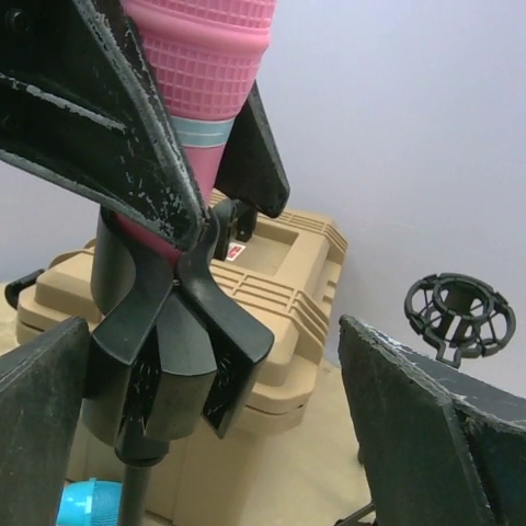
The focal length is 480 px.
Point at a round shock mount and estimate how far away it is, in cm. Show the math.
Location: (459, 312)
Opposite edges: (429, 276), (491, 354)
Apparent span = sqrt((491 - 429)^2 + (354 - 276)^2) = 100 px
Actual span: about 9.3 cm
Distance from the camera = focal length * actual span / apparent span = 480 * 9.3 / 100 = 44.6 cm
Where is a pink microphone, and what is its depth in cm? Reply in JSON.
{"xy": [204, 35], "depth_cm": 12.4}
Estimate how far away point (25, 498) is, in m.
0.100
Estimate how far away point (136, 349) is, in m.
0.130
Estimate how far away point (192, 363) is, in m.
0.134
